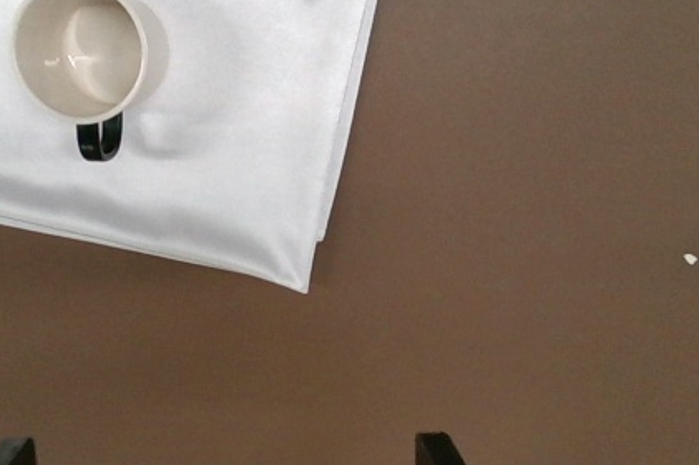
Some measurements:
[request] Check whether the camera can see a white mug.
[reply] Yes
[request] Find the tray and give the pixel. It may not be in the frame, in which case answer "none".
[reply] none
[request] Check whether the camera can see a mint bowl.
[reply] No
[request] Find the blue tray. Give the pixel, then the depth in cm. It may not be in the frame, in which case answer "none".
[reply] none
